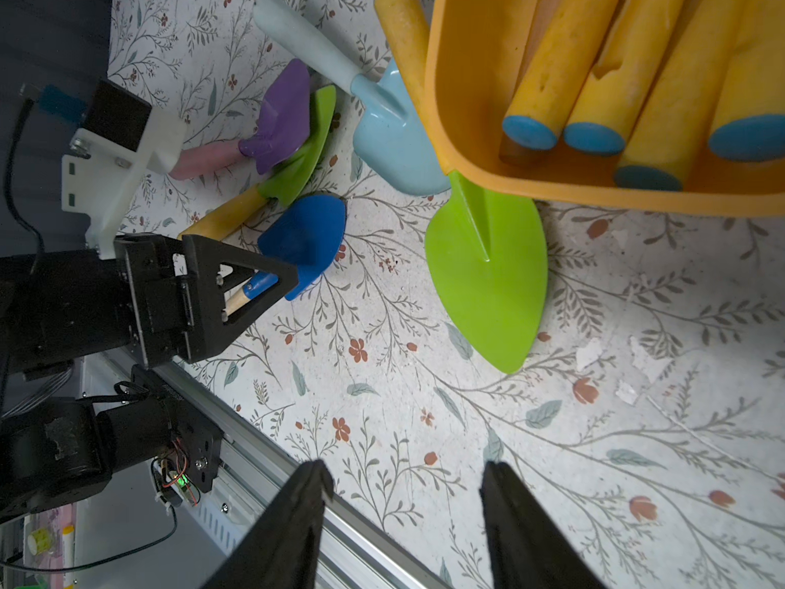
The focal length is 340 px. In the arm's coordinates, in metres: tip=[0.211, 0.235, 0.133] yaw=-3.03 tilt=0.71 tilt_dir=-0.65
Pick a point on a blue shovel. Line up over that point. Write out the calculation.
Blue shovel: pixel (301, 240)
Where the gripper would land: (521, 377)
Gap right in the image ≈ -0.179 m
Gap up in the image ≈ 0.084 m
Image right, in the arm's axes = (cos(yaw), sin(yaw)) = (cos(-3.03), sin(-3.03)) = (-0.994, -0.111)
Image up, in the arm's axes = (-sin(yaw), cos(yaw)) = (0.111, -0.994)
Move = gap right × image right + gap up × image up = -0.179 × (-0.994, -0.111) + 0.084 × (0.111, -0.994) = (0.187, -0.064) m
Goal = tip + move = (0.211, 0.235) + (0.187, -0.064) = (0.398, 0.171) m
Length of the move = √(0.187² + (-0.064)²) = 0.198 m
Lined up to begin with (within 0.02 m)? 0.198 ≥ 0.02, so no
